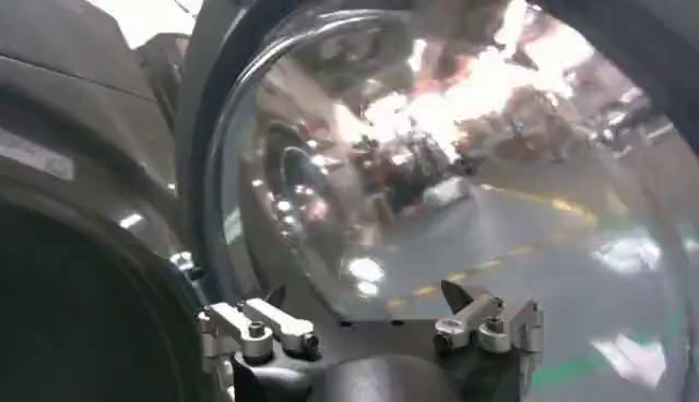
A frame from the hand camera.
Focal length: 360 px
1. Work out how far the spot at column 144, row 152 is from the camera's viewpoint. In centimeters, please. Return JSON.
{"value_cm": 44.0}
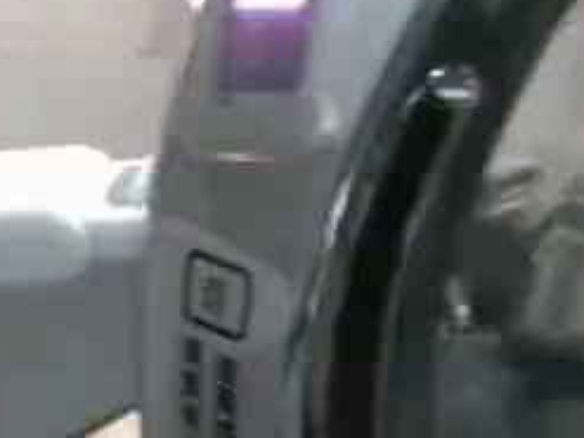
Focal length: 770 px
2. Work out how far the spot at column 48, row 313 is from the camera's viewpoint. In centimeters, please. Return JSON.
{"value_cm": 204.6}
